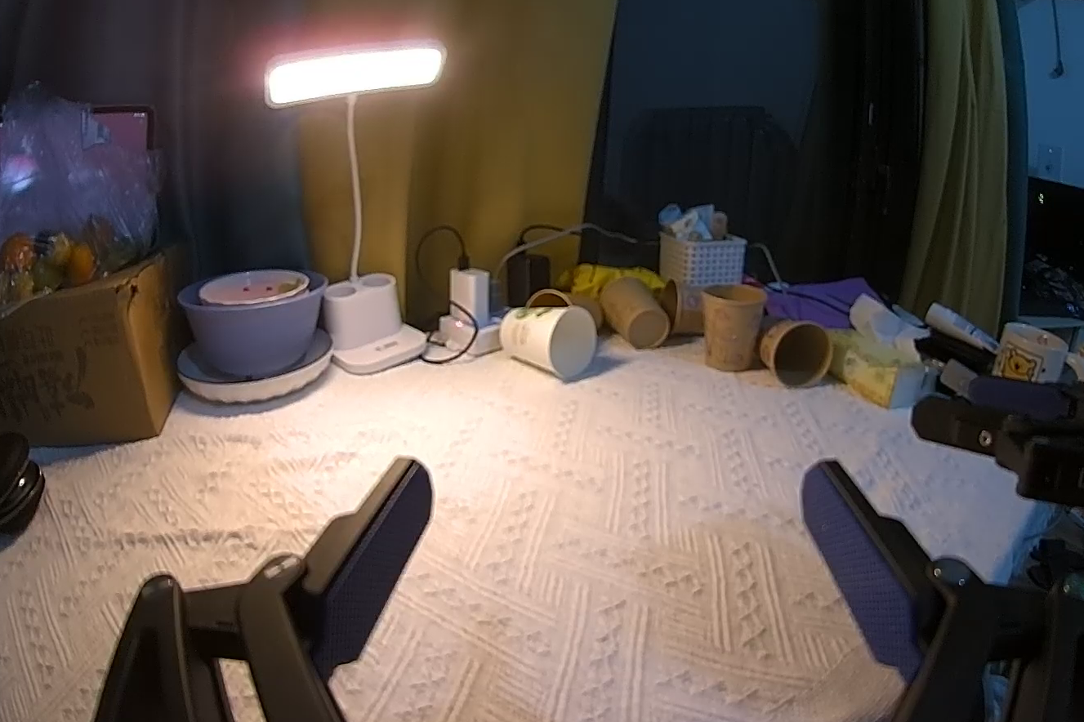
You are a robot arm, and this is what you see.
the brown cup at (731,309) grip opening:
2 inches
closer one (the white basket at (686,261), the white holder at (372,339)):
the white holder
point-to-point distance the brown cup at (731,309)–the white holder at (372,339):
15 inches
